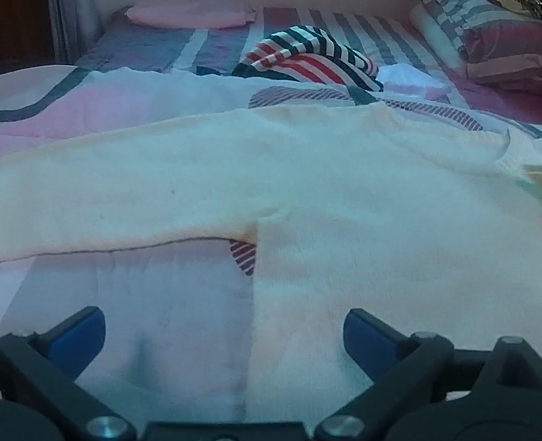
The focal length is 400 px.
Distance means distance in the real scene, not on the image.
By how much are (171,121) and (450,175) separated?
24.9cm

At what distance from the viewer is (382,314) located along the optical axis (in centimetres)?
22.1

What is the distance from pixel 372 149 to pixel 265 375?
22.1 centimetres

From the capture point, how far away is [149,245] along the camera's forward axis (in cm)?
24.7

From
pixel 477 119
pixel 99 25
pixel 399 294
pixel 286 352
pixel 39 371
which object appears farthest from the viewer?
pixel 99 25

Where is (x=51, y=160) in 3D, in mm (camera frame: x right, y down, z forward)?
(-181, -50, 297)

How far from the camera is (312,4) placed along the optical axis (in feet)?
5.528

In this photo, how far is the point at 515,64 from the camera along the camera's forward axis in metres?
1.132

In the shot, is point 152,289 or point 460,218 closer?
point 152,289

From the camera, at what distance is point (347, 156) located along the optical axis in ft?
1.080

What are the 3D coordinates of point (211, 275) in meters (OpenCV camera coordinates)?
(-0.035, 0.033, 0.235)

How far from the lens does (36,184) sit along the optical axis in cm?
27.4

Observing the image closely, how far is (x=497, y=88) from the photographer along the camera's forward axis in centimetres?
119.5

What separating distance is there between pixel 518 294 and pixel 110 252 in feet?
0.898

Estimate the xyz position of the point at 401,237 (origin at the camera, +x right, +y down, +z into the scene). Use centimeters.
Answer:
(8.9, 1.2, 26.6)

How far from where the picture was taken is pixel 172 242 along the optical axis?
25.1 centimetres

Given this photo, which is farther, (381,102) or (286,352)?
(381,102)

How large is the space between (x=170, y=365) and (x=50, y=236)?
125 mm

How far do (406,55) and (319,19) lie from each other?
46.0 centimetres

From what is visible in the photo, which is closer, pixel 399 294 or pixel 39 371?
pixel 39 371

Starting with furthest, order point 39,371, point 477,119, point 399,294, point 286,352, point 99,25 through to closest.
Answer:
point 99,25
point 477,119
point 399,294
point 286,352
point 39,371

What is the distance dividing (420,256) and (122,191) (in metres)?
0.213

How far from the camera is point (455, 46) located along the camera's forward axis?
1.268 meters
